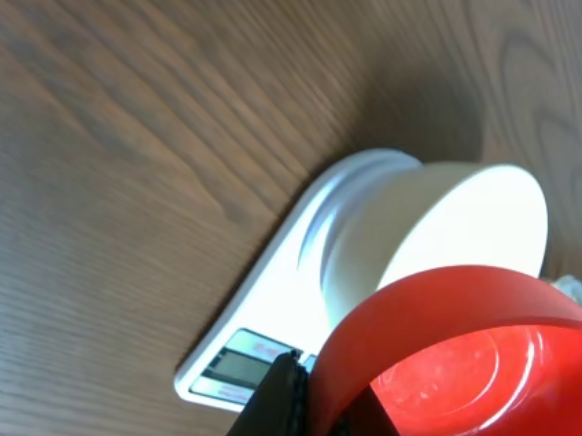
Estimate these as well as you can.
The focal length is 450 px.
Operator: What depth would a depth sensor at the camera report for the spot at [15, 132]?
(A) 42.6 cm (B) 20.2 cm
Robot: (B) 20.2 cm
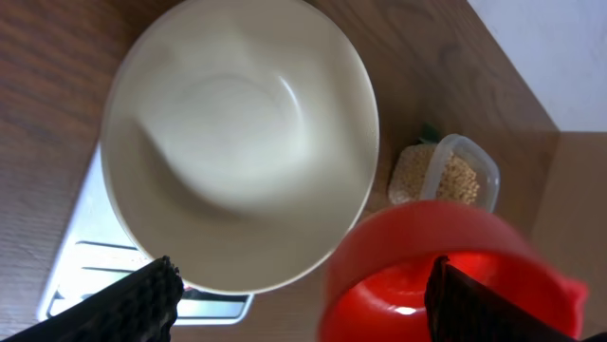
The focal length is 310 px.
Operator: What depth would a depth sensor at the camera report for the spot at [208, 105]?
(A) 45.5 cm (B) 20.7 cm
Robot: (B) 20.7 cm
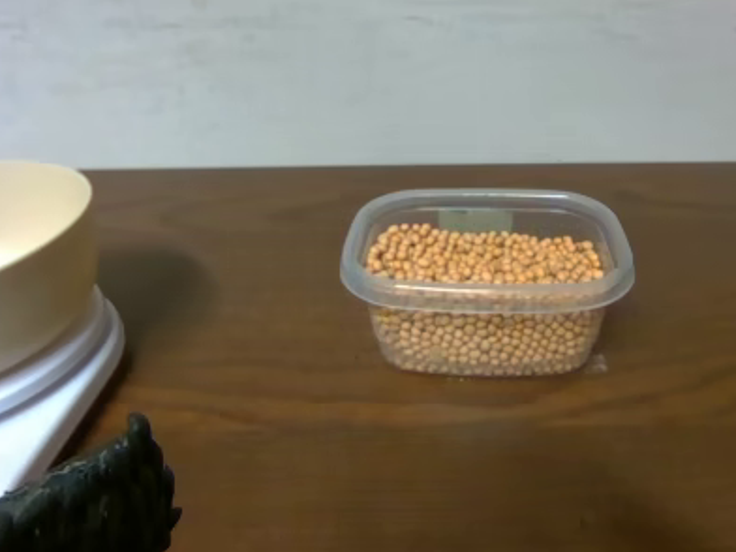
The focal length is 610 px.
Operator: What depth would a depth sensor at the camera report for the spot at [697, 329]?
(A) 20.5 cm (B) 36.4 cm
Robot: (B) 36.4 cm
